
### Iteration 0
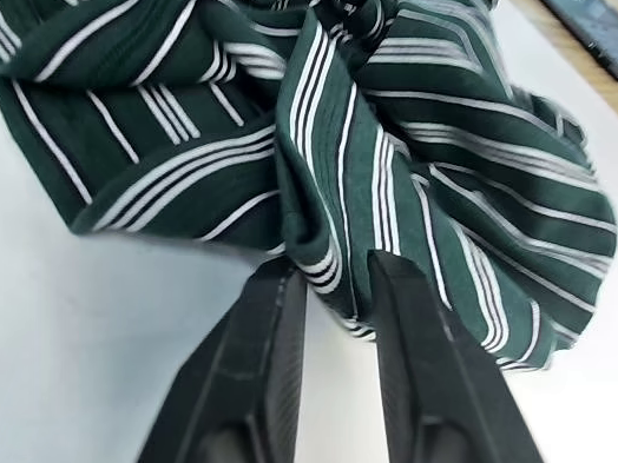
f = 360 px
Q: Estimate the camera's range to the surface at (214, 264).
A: 12.0 cm
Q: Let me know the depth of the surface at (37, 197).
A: 11.6 cm
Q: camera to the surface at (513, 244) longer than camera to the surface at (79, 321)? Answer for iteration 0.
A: yes
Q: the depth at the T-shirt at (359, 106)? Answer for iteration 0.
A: 14.2 cm

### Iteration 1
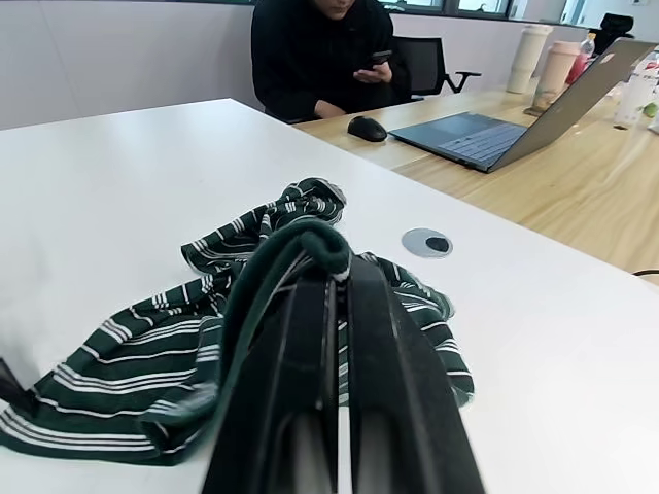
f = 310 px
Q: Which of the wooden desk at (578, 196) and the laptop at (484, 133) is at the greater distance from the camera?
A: the laptop
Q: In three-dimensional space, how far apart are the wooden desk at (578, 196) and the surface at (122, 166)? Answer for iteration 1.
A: 73.7 cm
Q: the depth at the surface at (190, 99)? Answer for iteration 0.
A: 14.4 cm

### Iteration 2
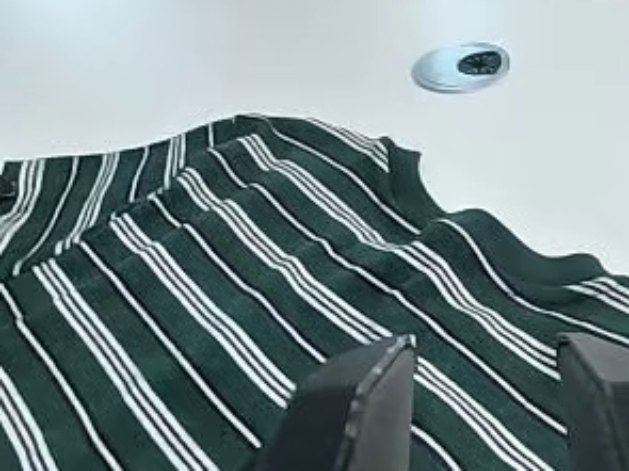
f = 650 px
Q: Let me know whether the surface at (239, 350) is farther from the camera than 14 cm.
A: yes
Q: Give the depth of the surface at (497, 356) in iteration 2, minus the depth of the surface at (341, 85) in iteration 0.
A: 8.0 cm

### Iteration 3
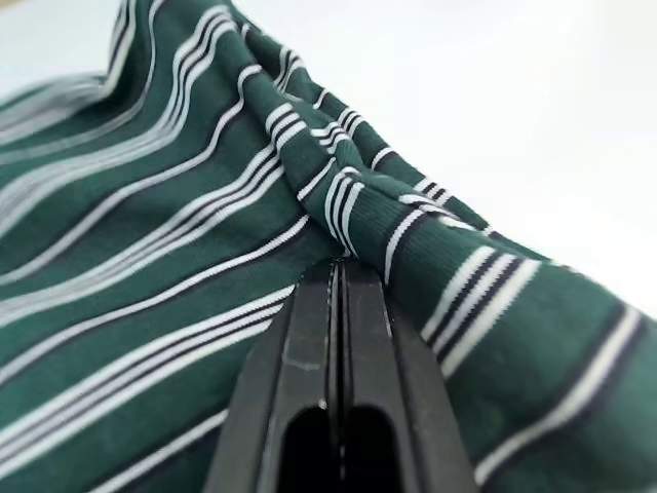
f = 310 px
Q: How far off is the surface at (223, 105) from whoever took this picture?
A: 11.7 cm
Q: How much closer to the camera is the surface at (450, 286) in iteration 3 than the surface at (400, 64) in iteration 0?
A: 9.3 cm
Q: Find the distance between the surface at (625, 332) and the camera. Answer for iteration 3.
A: 6.7 cm
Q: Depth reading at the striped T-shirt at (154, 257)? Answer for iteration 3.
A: 10.6 cm
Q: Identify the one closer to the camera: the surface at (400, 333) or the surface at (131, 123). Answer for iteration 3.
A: the surface at (400, 333)
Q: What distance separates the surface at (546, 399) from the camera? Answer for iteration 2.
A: 20.0 cm
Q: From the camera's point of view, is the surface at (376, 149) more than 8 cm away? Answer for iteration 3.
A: yes
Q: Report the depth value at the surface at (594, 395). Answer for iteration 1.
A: 22.6 cm
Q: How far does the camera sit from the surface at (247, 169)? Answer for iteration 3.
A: 11.2 cm
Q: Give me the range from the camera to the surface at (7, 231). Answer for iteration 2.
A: 34.9 cm
